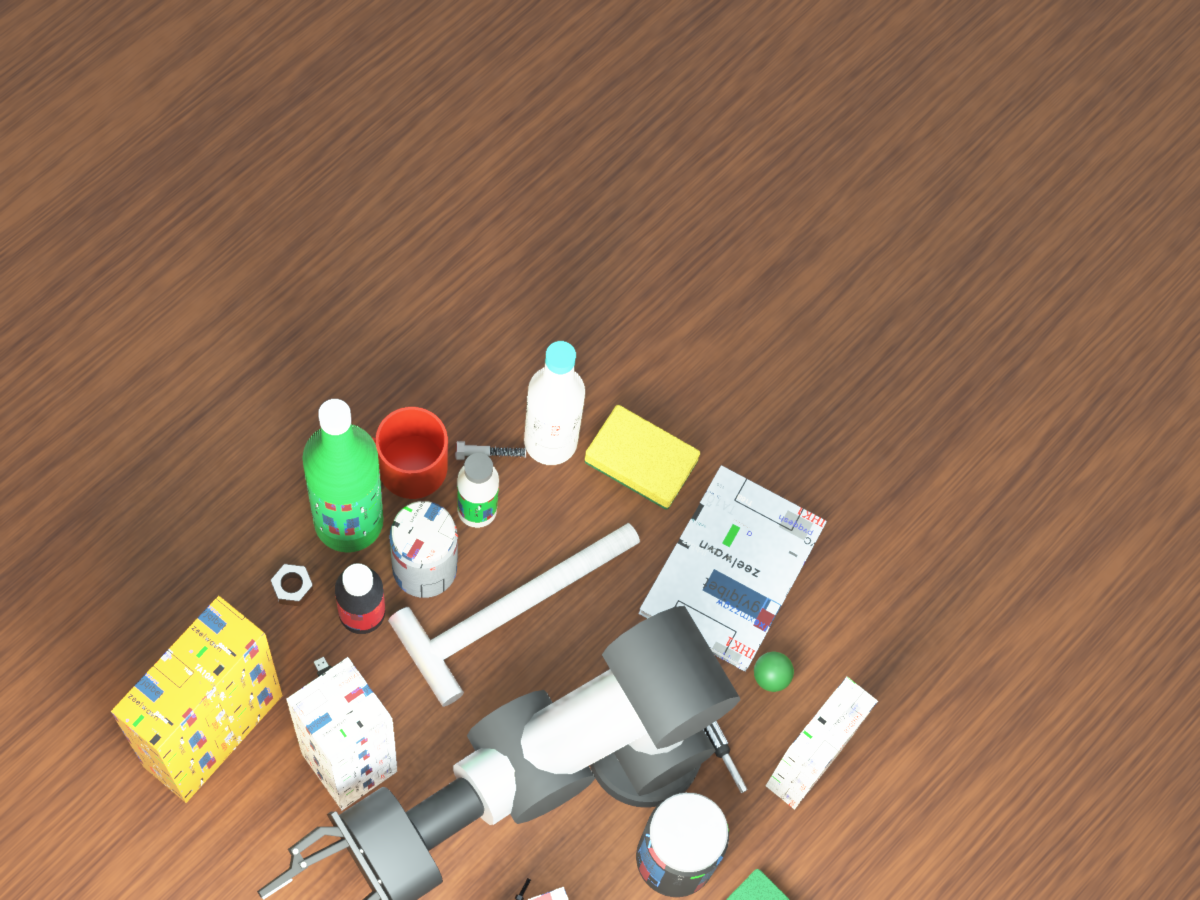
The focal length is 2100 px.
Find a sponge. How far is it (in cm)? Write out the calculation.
Position in the image: (642, 457)
Edge pixels: (599, 432), (684, 481)
Apparent size = √((684 − 599)² + (481 − 432)²) = 98 px
Real size ≈ 10.9 cm
Distance from the camera = focal length × real size / apparent size = 2100 × 10.9 / 98 = 233.6 cm
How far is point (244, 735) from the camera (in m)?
2.199
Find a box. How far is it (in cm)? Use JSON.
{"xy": [821, 742], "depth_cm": 207.0}
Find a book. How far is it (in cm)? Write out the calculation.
Position in the image: (735, 564)
Edge pixels: (680, 539), (785, 596)
Apparent size = √((785 − 680)² + (596 − 539)²) = 119 px
Real size ≈ 13.0 cm
Distance from the camera = focal length × real size / apparent size = 2100 × 13.0 / 119 = 229.4 cm
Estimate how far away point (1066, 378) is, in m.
2.425
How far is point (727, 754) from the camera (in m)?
2.222
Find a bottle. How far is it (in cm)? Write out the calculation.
Position in the image: (360, 599)
Edge pixels: (336, 601), (383, 596)
Apparent size = √((383 − 336)² + (601 − 596)²) = 47 px
Real size ≈ 4.9 cm
Distance from the camera = focal length × real size / apparent size = 2100 × 4.9 / 47 = 218.9 cm
